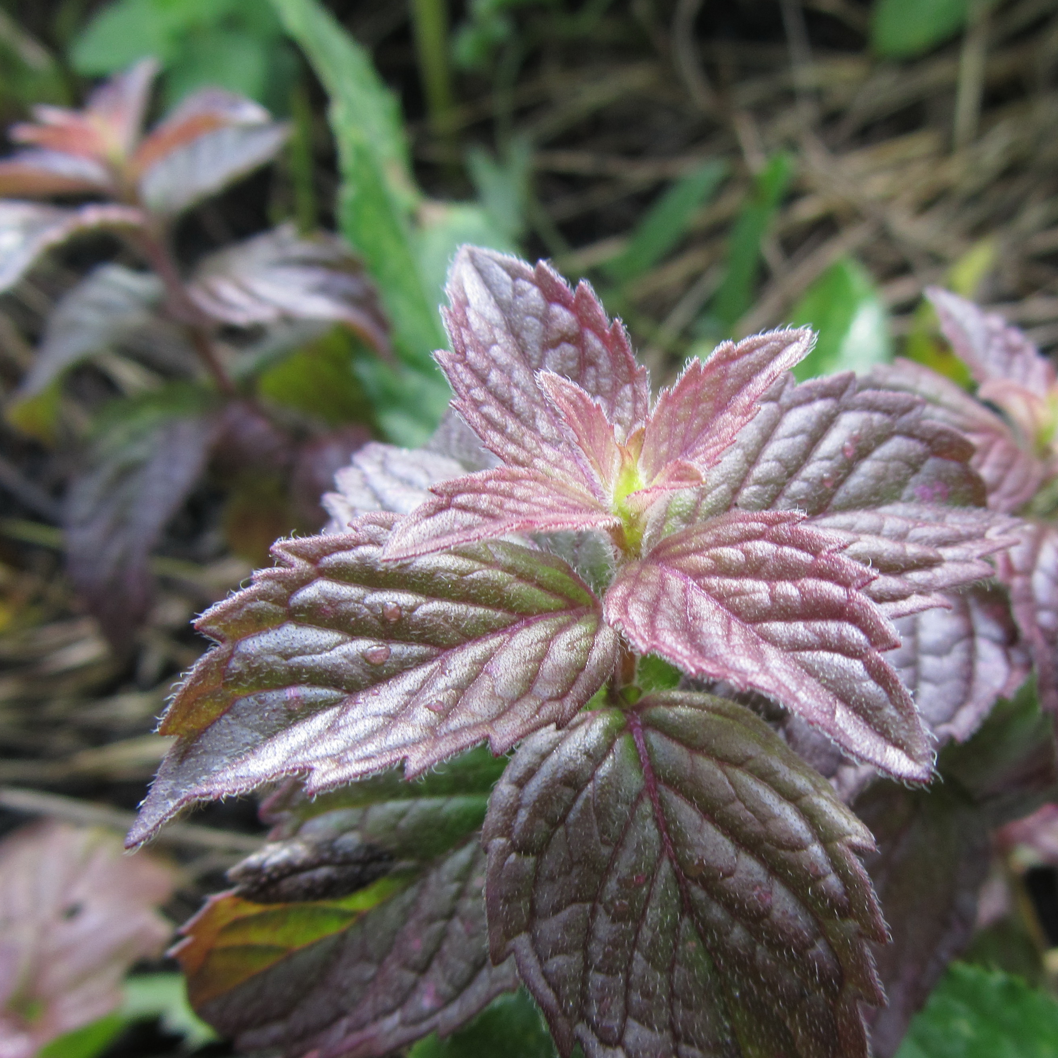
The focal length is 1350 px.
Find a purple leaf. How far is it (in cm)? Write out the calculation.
Location: (378, 666)
Endpoints: (163, 725), (596, 603)
Span in the image = √((596 - 163)² + (725 - 603)²) = 450 px
Actual span ≈ 2.9 cm
Depth = focal length × actual span / span in the image = 1350 × 2.9 / 450 = 8.7 cm
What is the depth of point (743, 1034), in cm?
8.9
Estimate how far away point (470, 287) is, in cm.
10.0
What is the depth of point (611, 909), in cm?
8.9
